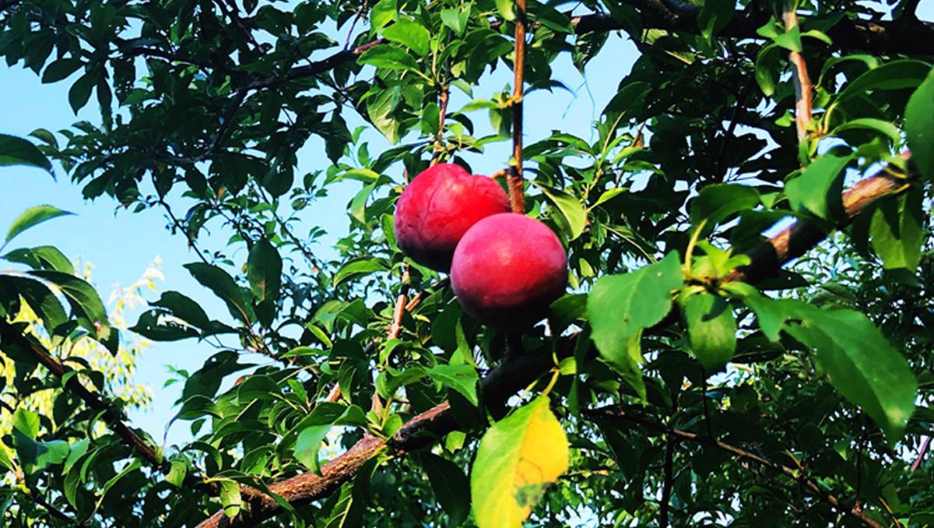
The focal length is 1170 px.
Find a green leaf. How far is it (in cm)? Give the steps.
Pixel: (848, 358)
Endpoints: (760, 296), (914, 410)
Span in the image = sqrt((914 - 760)^2 + (410 - 296)^2) = 192 px
Real span: about 8.0 cm
Depth = focal length * real span / span in the image = 1170 * 8.0 / 192 = 48.8 cm
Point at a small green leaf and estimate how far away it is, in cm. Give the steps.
Pixel: (630, 308)
Endpoints: (599, 353), (672, 251)
Span in the image = sqrt((672 - 599)^2 + (353 - 251)^2) = 125 px
Real span: about 5.3 cm
Depth = focal length * real span / span in the image = 1170 * 5.3 / 125 = 49.6 cm
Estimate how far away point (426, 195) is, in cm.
65.8
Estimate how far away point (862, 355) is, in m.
0.49
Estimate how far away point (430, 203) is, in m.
0.65
